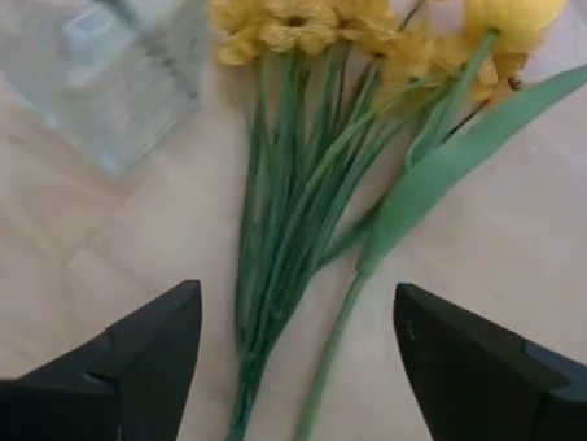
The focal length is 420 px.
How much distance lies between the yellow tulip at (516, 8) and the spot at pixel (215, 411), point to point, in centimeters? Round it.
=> 20 cm
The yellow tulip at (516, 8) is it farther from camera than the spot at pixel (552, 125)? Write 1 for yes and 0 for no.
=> 0
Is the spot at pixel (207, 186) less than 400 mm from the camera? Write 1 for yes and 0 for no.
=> 1
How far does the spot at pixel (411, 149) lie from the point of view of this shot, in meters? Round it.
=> 0.18 m
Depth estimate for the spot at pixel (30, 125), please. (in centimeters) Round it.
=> 16 cm
